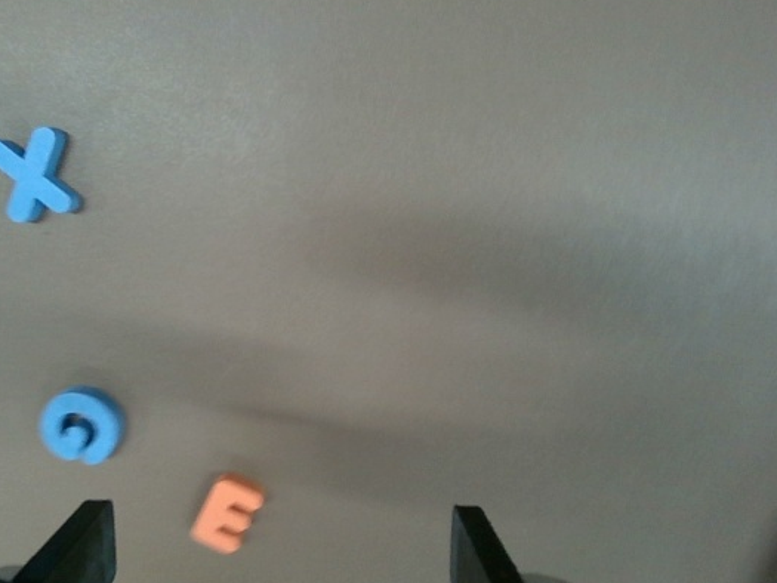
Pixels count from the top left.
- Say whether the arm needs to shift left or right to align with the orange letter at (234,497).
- Left
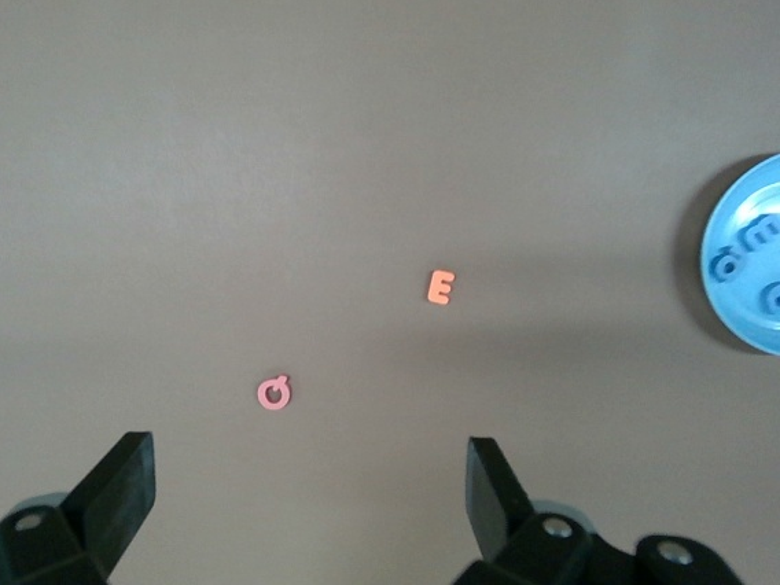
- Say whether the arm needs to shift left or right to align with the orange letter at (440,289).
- Right
